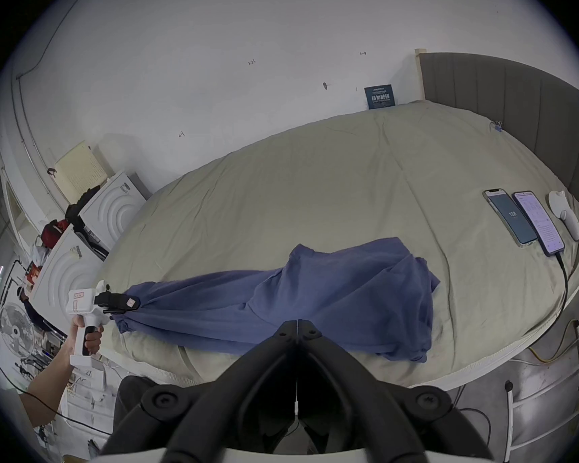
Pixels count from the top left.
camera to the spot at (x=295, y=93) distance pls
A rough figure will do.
37 inches or so.
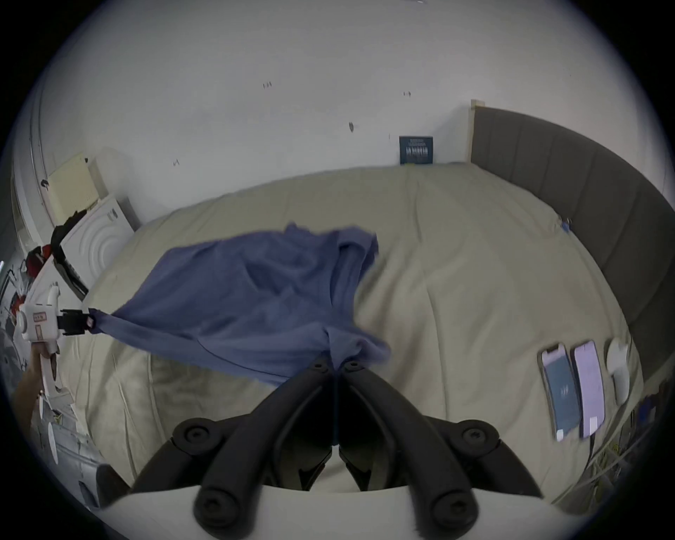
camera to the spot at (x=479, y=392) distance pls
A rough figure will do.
7 inches or so.
